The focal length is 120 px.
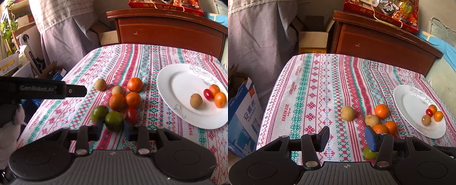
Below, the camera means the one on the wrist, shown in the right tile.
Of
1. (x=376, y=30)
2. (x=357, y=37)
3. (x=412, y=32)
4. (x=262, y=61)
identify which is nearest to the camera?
(x=376, y=30)

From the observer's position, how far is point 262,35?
33.2 centimetres

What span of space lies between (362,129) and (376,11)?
0.535 metres

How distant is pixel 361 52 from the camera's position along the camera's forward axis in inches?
15.66

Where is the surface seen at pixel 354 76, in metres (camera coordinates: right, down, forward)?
(0.035, -0.046, 0.352)

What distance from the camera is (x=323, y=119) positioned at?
0.221 m

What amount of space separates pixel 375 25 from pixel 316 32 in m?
0.246

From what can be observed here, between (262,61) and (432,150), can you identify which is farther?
(262,61)

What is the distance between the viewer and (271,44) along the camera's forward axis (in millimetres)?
365

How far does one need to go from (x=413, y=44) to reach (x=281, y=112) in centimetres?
47.2

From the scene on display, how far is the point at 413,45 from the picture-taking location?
0.381 m

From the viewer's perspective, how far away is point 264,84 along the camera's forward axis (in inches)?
17.58

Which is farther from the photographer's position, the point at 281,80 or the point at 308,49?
the point at 308,49

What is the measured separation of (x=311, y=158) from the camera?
6.5 centimetres

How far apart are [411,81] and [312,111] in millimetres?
390

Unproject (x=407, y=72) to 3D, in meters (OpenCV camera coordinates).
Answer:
(0.274, -0.087, 0.451)

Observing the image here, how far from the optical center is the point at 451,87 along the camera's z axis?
0.350 m

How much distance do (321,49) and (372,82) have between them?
11.17 inches

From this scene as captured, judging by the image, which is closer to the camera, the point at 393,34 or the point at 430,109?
the point at 430,109

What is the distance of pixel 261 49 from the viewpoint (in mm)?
362

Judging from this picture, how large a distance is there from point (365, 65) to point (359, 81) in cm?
9.6

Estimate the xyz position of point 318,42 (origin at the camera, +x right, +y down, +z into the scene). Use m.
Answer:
(-0.100, -0.209, 0.475)

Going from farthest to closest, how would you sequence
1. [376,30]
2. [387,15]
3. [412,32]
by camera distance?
[412,32], [387,15], [376,30]
